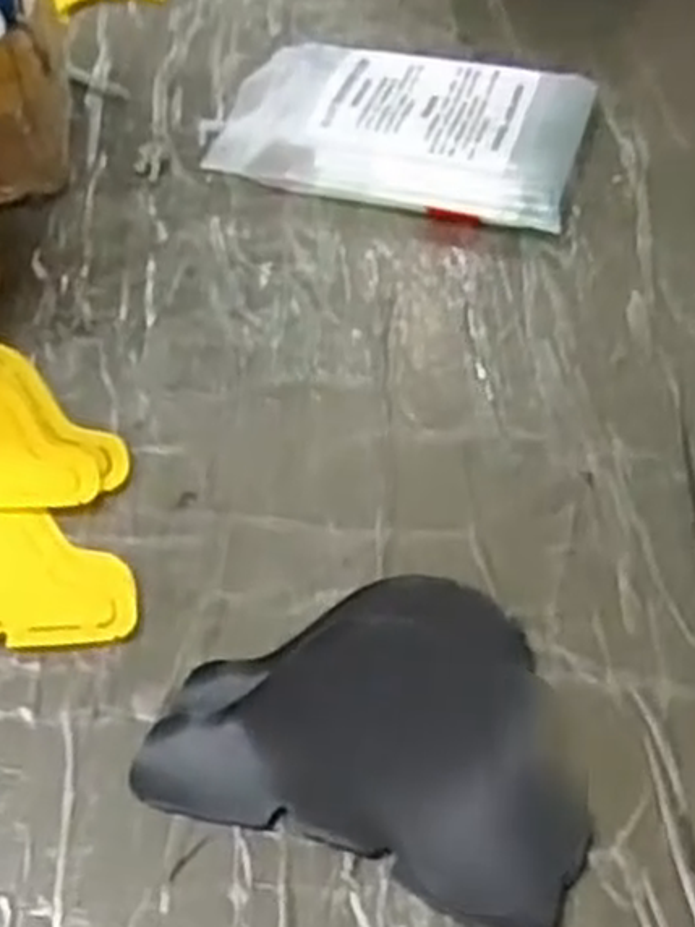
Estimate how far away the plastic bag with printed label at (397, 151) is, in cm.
60.6
